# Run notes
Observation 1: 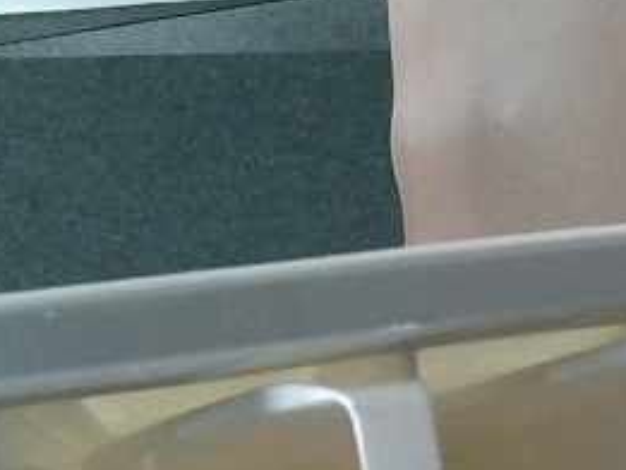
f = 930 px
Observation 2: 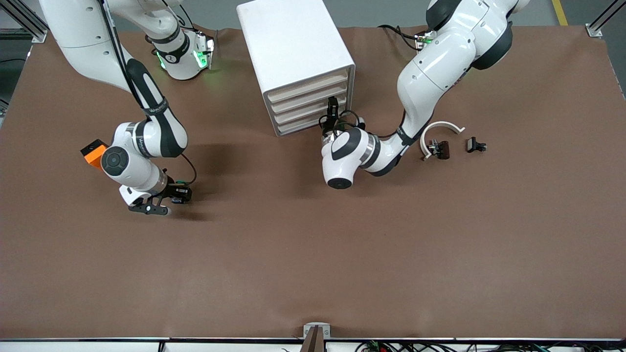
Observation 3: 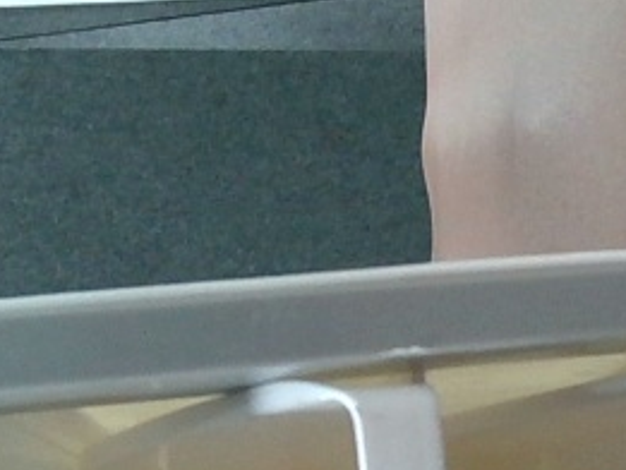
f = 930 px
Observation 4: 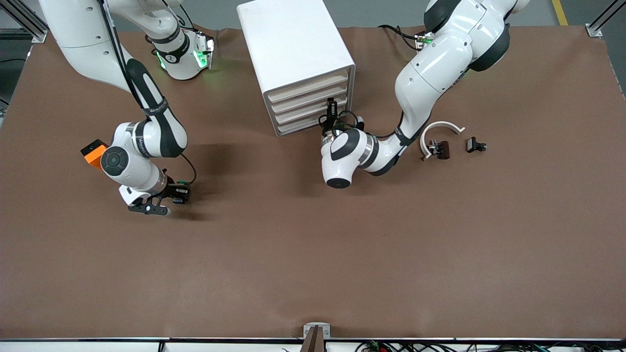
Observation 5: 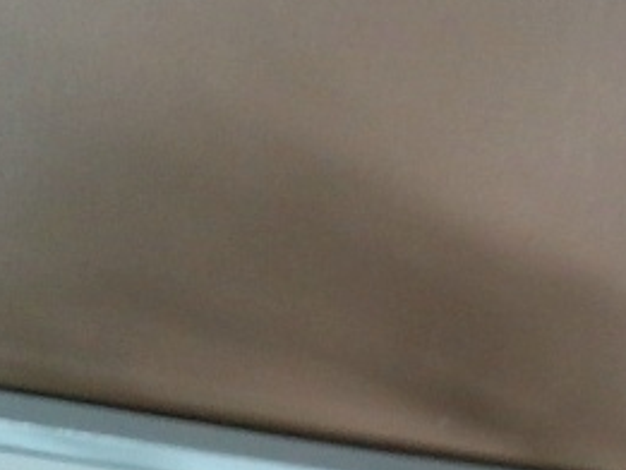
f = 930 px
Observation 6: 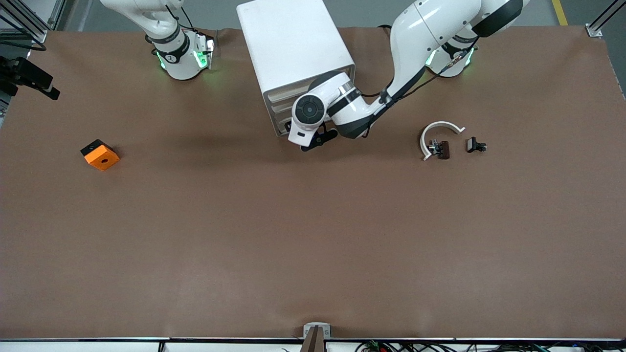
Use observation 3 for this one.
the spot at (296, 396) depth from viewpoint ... 13.0 cm
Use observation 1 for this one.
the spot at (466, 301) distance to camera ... 13.7 cm
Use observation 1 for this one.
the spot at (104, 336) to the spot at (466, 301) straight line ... 5.1 cm
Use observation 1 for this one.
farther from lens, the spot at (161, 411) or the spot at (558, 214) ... The spot at (558, 214)
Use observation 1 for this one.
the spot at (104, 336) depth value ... 13.0 cm
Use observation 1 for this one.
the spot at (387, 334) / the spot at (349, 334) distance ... 0.6 cm
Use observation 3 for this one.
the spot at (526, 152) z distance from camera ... 36.3 cm
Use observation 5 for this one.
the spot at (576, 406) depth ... 19.9 cm
